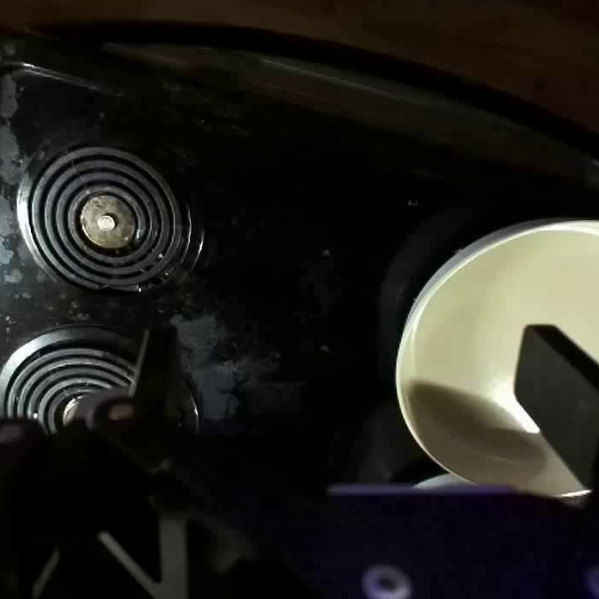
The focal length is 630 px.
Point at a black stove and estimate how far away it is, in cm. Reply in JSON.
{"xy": [202, 202], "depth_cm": 60.0}
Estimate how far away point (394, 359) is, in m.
0.65
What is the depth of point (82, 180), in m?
0.60
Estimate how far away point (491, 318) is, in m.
0.62
